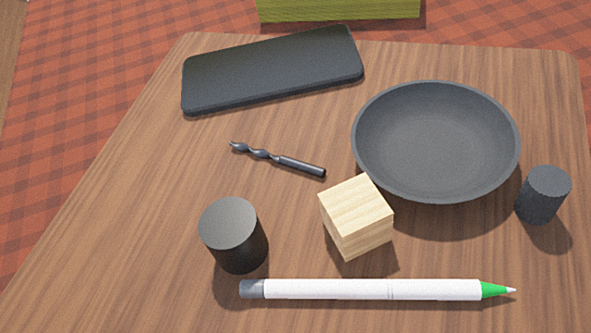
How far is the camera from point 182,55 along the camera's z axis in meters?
0.39

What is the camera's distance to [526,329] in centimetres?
20.9

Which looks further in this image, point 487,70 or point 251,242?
point 487,70

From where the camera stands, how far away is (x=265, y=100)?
33.4cm

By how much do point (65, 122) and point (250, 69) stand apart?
0.17 m

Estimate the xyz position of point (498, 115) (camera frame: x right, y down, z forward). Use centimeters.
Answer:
(13.0, -3.3, 27.0)

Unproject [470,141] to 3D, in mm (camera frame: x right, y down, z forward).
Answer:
(115, -16, 277)

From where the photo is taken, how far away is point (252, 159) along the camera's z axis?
0.992ft

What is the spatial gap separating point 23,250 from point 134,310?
10.2cm

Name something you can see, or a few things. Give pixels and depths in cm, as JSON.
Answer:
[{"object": "bowl", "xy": [435, 141], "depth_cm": 28.2}, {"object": "cube", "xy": [356, 216], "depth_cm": 22.6}, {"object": "cap", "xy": [542, 194], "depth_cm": 21.9}, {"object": "cylinder", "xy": [234, 235], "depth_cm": 22.7}, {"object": "phone", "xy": [270, 69], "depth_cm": 34.7}, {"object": "pen", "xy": [370, 289], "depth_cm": 22.3}]

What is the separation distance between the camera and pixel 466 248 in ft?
0.78

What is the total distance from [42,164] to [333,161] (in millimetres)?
231

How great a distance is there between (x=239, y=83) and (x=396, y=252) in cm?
18.5

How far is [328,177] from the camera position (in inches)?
11.14

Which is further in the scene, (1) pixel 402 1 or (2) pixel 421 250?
(1) pixel 402 1

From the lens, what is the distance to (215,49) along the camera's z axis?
15.31 inches

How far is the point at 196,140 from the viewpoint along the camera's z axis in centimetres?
32.3

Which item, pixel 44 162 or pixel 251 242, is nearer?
pixel 251 242
